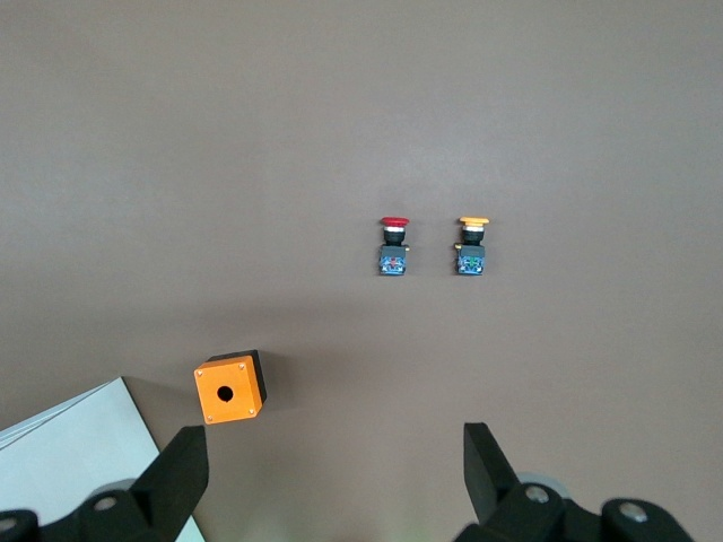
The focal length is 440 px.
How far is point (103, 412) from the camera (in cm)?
57.9
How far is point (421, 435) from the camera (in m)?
0.65
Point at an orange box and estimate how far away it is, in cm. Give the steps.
Position in the image: (229, 381)
Edge pixels: (199, 392), (263, 381)
Apparent size = sqrt((263 - 199)^2 + (392 - 381)^2) = 65 px
True size: about 8.5 cm
Depth = focal length * true size / apparent size = 440 * 8.5 / 65 = 57.5 cm
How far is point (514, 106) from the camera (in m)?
0.59
